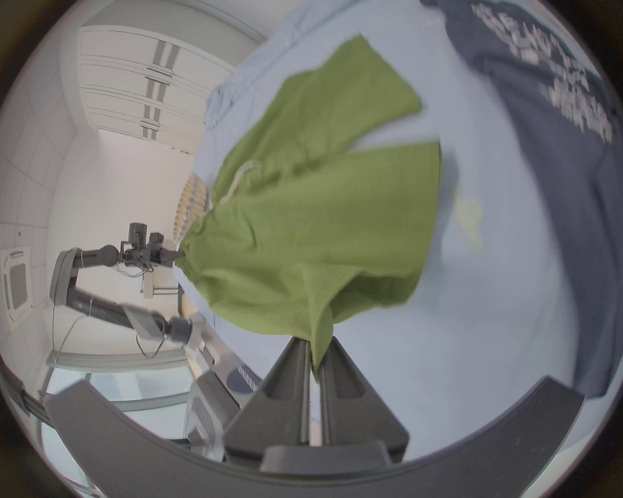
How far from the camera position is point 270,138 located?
24.6cm

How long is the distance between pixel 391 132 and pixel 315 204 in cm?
11.3

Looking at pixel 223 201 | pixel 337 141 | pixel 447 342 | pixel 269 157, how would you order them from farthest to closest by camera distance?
pixel 223 201
pixel 269 157
pixel 337 141
pixel 447 342

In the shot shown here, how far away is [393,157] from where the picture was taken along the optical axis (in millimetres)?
117

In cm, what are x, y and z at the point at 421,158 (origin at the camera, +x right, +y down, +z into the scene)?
(8.7, -7.0, 10.6)

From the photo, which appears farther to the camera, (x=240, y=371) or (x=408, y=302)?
(x=240, y=371)

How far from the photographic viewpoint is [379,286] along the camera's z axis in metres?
0.132

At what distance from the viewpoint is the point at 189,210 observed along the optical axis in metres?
0.464

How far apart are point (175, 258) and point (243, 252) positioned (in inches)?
11.16

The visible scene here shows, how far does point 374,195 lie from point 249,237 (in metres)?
0.190

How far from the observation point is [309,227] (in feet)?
0.579

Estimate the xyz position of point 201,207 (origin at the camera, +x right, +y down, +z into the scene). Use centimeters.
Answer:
(-37.9, -14.7, 51.4)

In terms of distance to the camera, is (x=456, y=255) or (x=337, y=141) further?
(x=337, y=141)

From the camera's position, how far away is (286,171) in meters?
0.211

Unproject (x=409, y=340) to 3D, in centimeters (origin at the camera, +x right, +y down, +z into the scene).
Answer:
(8.3, 7.6, 11.7)

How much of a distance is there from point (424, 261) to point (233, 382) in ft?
1.136

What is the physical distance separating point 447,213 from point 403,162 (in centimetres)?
5.4

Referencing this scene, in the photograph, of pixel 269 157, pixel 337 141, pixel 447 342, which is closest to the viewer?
pixel 447 342

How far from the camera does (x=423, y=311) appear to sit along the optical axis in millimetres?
114

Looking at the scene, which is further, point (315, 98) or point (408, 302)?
point (315, 98)

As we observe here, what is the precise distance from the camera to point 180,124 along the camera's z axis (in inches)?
49.52

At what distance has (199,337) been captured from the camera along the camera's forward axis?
407 mm

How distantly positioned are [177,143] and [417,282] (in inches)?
107.41
